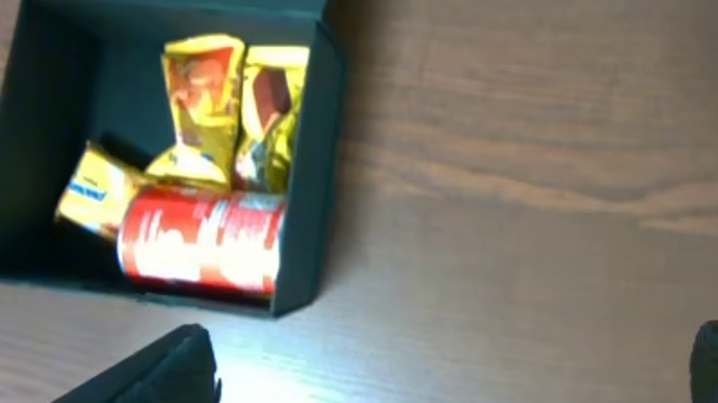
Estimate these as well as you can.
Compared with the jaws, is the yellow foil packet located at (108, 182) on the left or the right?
left

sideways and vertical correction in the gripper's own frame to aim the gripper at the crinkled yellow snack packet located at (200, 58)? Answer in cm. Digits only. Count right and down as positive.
-17.1, 3.5

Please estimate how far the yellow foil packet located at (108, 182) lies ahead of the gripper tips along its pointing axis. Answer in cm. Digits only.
28.8

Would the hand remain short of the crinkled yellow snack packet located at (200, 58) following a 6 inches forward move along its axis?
yes

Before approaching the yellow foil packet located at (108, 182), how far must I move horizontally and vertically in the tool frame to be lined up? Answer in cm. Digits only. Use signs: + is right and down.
-23.7, 11.5

